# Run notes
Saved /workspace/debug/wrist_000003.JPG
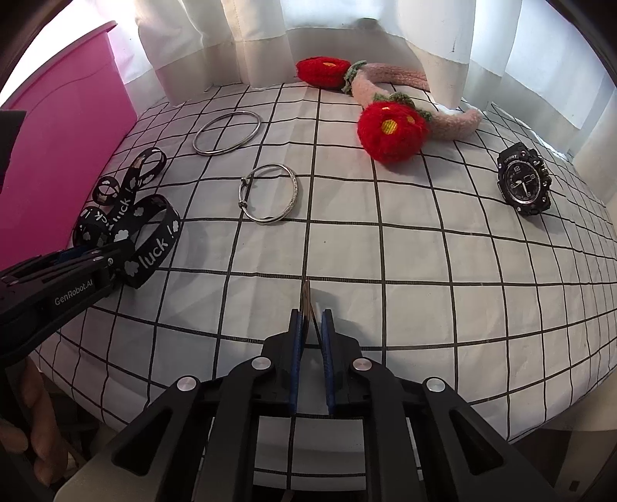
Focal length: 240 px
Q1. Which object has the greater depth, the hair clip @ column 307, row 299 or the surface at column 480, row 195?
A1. the surface at column 480, row 195

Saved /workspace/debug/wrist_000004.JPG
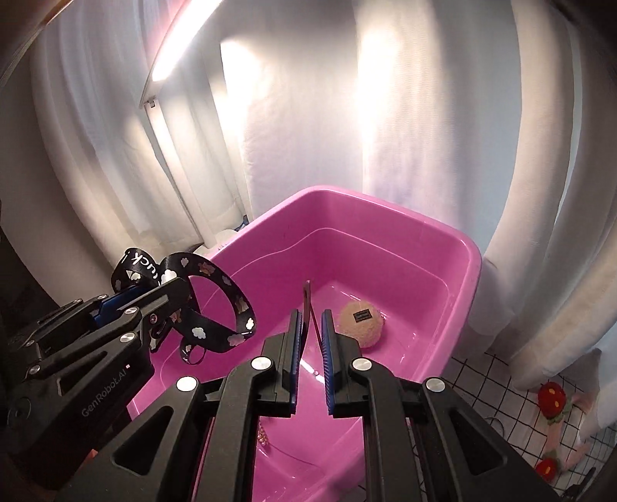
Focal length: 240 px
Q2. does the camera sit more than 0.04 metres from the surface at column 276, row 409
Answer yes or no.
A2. yes

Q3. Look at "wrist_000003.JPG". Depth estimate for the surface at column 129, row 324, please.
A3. 0.129 metres

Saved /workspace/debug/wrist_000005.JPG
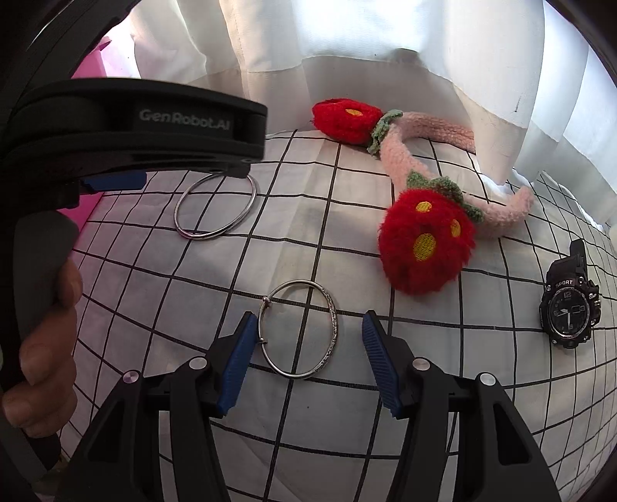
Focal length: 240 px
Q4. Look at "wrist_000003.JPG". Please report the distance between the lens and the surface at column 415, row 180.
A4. 0.166 metres

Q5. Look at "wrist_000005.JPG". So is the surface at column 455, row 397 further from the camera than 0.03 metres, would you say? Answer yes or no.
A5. yes

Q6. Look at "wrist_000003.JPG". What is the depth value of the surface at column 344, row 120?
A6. 0.198 metres

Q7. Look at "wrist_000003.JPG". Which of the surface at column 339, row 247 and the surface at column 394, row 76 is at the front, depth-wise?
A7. the surface at column 339, row 247

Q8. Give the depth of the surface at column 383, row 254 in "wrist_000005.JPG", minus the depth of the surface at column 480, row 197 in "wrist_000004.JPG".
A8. -0.064 metres

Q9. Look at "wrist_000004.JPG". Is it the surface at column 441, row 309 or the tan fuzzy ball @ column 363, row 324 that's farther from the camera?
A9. the tan fuzzy ball @ column 363, row 324

